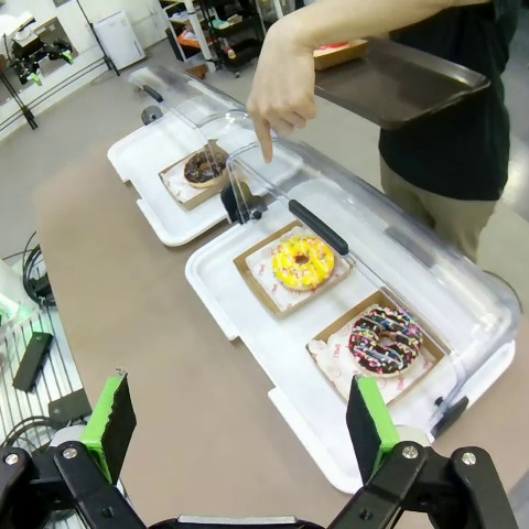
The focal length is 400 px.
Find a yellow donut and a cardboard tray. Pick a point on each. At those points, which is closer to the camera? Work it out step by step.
Yellow donut: pixel (303, 261), depth ≈ 58.8 cm
Cardboard tray: pixel (431, 355), depth ≈ 44.3 cm
Depths: 44.3 < 58.8
Answer: cardboard tray
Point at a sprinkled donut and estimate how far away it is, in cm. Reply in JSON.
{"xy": [387, 336], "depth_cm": 46.8}
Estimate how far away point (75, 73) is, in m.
3.653
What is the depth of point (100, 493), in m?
0.080
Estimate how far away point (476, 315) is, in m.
0.324
